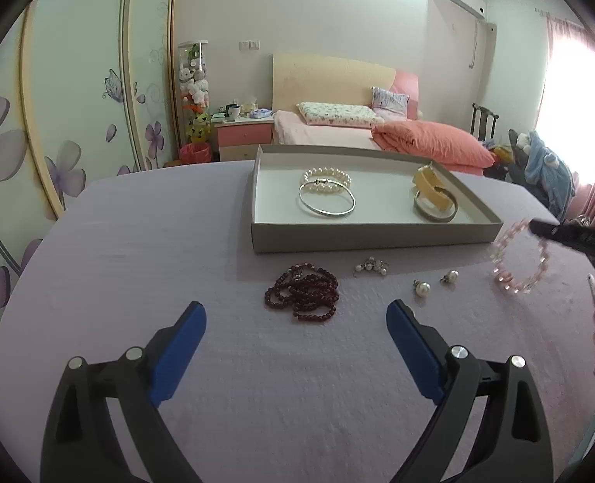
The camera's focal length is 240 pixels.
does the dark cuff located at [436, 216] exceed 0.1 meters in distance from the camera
yes

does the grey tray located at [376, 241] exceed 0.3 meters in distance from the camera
no

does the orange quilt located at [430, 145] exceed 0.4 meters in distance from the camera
yes

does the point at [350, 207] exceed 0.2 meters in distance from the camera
yes

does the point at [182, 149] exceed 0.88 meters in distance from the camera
yes

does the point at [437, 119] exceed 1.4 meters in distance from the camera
yes

